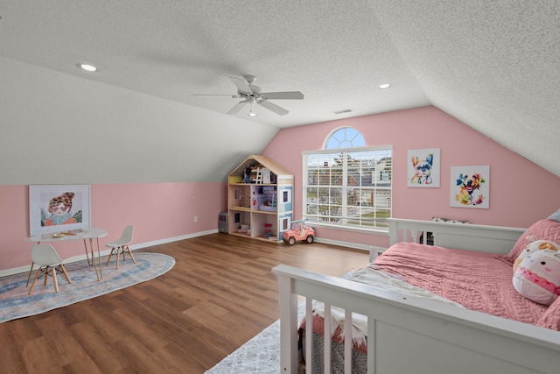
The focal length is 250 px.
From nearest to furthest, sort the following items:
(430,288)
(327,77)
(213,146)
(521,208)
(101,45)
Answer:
1. (430,288)
2. (101,45)
3. (327,77)
4. (521,208)
5. (213,146)

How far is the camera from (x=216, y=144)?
4.77 meters

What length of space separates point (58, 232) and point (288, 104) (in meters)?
3.55

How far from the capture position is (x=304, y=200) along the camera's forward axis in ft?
17.0

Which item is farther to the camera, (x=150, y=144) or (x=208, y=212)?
(x=208, y=212)

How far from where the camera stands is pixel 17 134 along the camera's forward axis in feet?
9.38

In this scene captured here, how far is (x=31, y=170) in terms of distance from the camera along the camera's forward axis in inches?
130

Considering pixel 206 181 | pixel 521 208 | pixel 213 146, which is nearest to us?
pixel 521 208

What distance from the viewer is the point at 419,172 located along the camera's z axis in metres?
3.90

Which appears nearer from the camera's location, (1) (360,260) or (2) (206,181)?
(1) (360,260)

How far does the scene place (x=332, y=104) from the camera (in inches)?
143

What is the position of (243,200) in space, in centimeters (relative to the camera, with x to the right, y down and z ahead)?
(-85, 31, 594)

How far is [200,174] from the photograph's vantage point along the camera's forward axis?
5316mm

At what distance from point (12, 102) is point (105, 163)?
1.34 metres

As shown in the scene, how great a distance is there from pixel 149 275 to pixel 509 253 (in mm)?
3837

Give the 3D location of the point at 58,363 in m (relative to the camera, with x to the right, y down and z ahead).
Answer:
(-1.52, 1.20, 1.74)

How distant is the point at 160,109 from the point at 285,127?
2.51 meters

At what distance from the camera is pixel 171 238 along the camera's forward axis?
5027 mm

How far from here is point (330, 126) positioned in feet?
15.5

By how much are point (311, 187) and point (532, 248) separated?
363 centimetres

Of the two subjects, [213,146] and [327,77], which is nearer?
[327,77]

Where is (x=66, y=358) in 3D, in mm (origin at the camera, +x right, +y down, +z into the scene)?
(-1492, 1201, 1785)

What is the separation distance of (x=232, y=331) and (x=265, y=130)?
12.8ft
